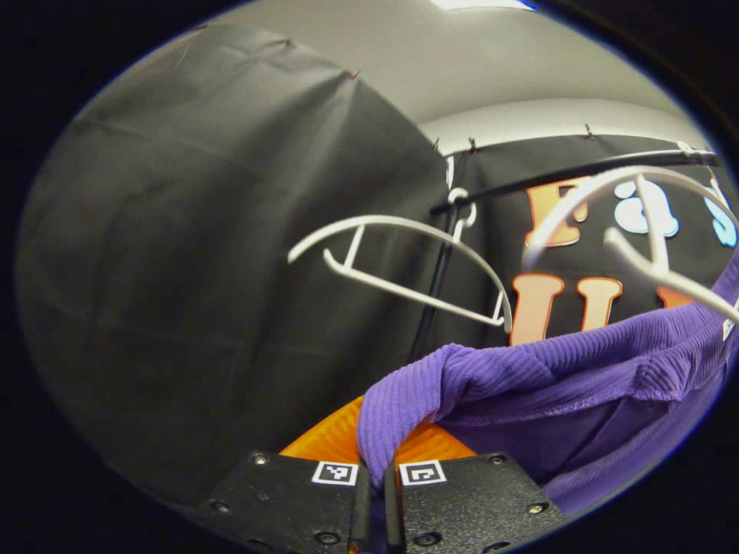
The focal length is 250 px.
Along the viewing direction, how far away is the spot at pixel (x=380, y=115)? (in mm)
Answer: Around 682 mm.
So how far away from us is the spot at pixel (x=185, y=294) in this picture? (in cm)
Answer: Roughly 35.1 cm.
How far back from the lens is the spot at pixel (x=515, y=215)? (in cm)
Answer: The depth is 66.7 cm.
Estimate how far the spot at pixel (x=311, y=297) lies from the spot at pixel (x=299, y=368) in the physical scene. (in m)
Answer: About 0.179 m apart.
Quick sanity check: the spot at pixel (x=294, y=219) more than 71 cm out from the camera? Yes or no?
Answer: no
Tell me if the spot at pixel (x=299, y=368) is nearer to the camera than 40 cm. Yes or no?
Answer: no
